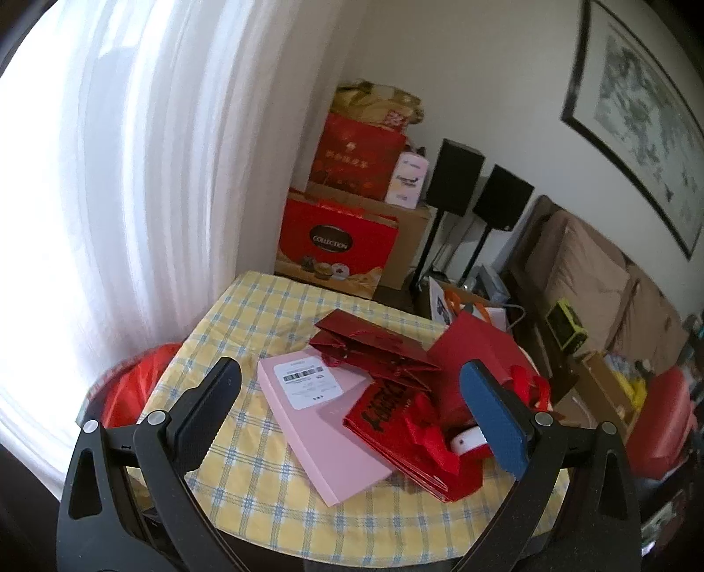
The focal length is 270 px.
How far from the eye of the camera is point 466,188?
0.770 m

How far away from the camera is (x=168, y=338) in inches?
18.01

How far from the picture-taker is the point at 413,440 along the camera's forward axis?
8.47 inches

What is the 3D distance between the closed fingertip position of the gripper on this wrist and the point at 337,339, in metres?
0.151

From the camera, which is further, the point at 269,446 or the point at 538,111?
the point at 538,111

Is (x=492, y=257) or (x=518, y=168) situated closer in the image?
(x=518, y=168)

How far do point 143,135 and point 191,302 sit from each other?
0.315m

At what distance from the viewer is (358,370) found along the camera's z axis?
0.304 meters

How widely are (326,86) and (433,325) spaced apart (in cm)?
61.4

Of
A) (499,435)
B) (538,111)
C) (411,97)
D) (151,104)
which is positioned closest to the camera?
(499,435)

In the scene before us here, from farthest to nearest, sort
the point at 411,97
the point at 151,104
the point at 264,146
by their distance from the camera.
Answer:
the point at 411,97
the point at 264,146
the point at 151,104

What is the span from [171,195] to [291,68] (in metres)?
0.292

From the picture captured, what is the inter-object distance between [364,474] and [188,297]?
0.421 meters

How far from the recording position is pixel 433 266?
1.187 meters

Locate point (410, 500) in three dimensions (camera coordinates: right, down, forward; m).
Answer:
(0.063, 0.225, 0.210)

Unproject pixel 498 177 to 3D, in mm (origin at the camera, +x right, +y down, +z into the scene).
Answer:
(552, -392, 842)

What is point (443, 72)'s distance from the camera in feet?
2.581

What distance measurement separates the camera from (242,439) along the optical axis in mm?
231

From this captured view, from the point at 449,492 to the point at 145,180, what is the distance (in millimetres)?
511

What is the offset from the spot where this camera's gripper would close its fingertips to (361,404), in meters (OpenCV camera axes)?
(0.011, 0.078, 0.104)

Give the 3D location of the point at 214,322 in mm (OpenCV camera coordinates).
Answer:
(-194, 56, 353)

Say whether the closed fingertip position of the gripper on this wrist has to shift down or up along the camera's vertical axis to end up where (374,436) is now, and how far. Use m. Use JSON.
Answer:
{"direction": "down", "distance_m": 0.098}

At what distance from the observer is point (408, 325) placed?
46.1 cm

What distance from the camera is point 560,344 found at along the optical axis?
0.569 m

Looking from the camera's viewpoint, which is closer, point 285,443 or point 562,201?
point 285,443

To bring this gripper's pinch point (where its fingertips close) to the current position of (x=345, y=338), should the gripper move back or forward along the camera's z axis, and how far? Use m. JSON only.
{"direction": "forward", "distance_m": 0.153}

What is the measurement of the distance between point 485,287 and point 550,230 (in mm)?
394
